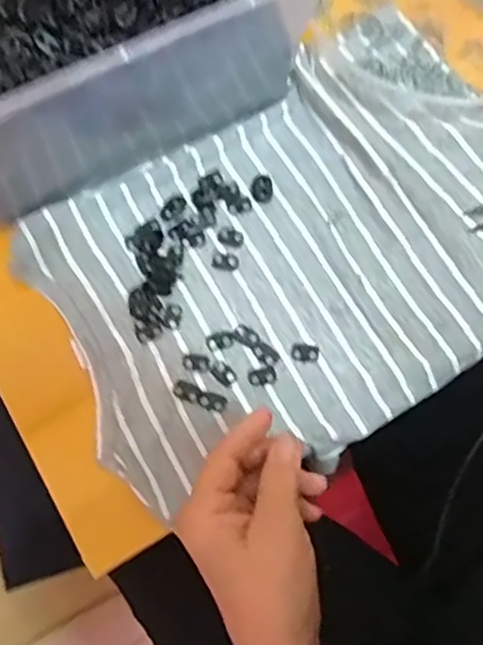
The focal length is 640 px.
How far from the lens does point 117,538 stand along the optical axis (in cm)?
40.8

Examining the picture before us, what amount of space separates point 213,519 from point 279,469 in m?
0.04

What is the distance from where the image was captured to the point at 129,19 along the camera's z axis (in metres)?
0.49

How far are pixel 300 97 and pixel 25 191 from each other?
217mm

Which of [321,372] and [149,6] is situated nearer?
[321,372]

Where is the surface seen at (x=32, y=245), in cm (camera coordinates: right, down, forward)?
(-14.8, -5.4, 45.0)

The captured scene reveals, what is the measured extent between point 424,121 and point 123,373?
295 millimetres

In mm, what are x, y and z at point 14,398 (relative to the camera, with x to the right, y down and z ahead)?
(-154, 52, 429)

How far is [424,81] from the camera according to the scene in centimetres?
50.3

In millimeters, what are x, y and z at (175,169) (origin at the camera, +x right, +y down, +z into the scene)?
(-50, -113, 477)

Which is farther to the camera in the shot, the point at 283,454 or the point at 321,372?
the point at 321,372

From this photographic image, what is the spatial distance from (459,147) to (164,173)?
0.22 m

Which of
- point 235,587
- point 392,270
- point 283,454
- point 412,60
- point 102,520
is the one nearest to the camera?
point 235,587

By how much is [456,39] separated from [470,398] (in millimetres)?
288

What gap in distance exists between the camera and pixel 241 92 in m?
0.50

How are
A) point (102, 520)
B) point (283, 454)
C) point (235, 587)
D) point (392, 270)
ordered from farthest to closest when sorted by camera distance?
point (392, 270)
point (102, 520)
point (283, 454)
point (235, 587)

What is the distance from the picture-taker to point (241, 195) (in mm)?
477

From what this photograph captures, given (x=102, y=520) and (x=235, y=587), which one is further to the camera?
(x=102, y=520)

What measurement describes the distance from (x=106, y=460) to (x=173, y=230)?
0.17m

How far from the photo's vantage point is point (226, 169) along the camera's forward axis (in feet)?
1.58

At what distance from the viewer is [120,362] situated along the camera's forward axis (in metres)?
0.44

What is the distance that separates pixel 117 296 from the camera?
1.478 ft

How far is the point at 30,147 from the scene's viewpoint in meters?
0.46
